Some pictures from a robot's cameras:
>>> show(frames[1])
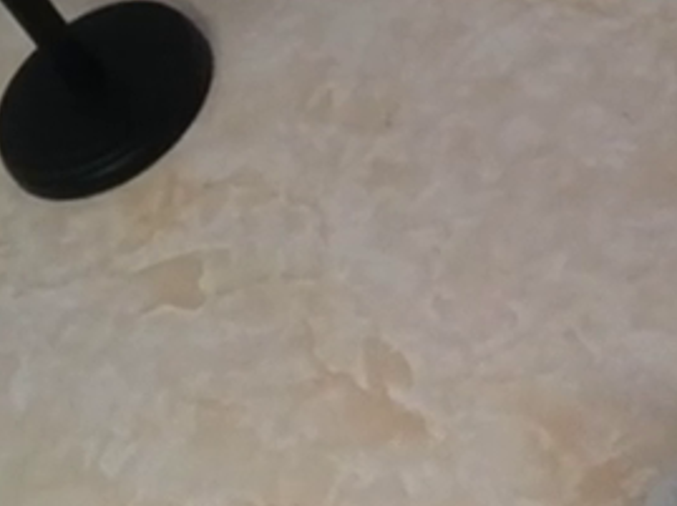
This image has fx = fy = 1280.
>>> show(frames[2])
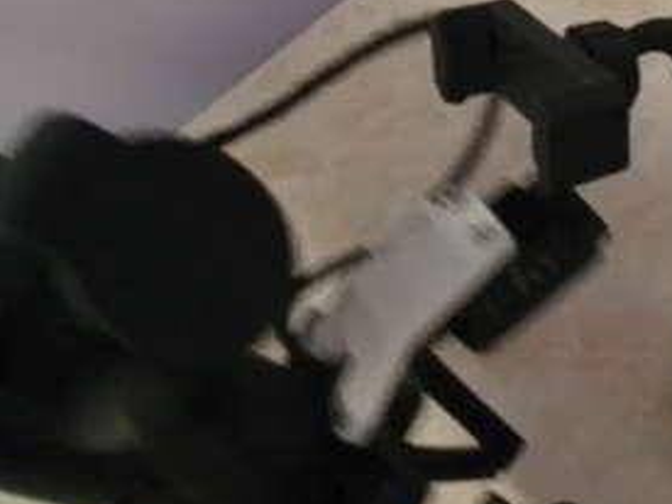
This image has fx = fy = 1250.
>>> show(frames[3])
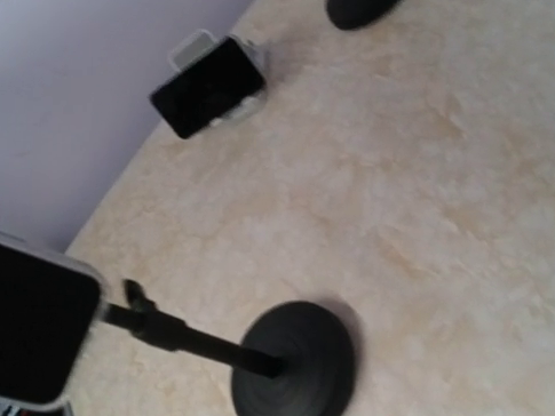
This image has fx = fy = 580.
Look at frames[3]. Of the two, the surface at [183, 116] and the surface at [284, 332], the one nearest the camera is the surface at [284, 332].
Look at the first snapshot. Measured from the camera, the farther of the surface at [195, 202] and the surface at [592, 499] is the surface at [195, 202].
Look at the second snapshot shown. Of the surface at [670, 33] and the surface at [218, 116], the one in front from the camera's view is the surface at [670, 33].
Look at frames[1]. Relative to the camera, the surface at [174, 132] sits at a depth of 58.7 centimetres.
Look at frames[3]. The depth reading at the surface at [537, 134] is 39.7 centimetres.
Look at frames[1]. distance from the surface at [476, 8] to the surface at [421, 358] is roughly 17.6 centimetres
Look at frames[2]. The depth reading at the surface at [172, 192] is 27.7 centimetres.
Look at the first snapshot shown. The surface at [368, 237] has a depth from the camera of 51.2 centimetres.
